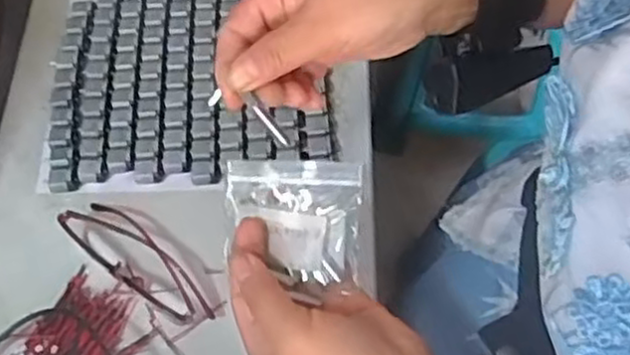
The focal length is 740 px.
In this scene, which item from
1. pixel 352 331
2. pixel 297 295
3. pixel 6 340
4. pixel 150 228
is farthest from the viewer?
pixel 150 228

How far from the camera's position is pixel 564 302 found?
24.6 centimetres

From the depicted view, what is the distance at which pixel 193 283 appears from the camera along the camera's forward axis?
1.838ft

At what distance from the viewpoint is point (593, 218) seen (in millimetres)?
247

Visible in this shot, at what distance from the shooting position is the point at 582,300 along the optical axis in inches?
9.43

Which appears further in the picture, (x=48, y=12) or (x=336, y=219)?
(x=48, y=12)

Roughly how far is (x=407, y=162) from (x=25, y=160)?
996mm

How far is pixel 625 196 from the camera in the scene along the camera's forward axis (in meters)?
0.24

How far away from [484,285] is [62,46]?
427 mm

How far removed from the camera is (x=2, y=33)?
640mm

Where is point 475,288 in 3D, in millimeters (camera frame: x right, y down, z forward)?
(99, 69, 466)

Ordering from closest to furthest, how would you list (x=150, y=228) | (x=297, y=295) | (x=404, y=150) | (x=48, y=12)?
(x=297, y=295) < (x=150, y=228) < (x=48, y=12) < (x=404, y=150)

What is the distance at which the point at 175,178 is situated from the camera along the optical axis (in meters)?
0.60

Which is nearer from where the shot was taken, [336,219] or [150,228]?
[336,219]

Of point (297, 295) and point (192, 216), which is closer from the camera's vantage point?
point (297, 295)

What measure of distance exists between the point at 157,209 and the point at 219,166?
0.06 metres

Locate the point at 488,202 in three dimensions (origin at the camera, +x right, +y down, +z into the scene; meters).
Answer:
(0.113, 0.016, 0.490)

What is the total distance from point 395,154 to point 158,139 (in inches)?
37.46

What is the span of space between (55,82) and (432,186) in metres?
0.97

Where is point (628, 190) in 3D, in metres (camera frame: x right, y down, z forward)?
(0.098, 0.004, 0.237)

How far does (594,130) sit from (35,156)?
48.8 cm

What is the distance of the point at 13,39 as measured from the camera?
25.62 inches

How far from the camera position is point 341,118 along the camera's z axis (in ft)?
2.06
